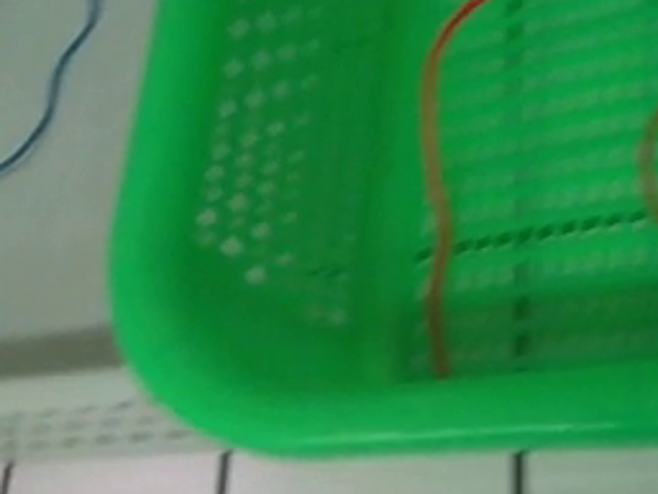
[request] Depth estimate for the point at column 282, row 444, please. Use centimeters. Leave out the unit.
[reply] 21
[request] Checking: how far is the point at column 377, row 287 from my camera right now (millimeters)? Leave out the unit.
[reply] 331
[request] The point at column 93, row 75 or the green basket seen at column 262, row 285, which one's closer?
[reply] green basket seen at column 262, row 285
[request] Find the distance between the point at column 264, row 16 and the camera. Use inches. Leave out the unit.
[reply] 13
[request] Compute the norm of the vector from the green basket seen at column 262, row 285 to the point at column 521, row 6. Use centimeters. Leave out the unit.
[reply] 15
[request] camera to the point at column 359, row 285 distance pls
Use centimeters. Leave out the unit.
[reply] 33
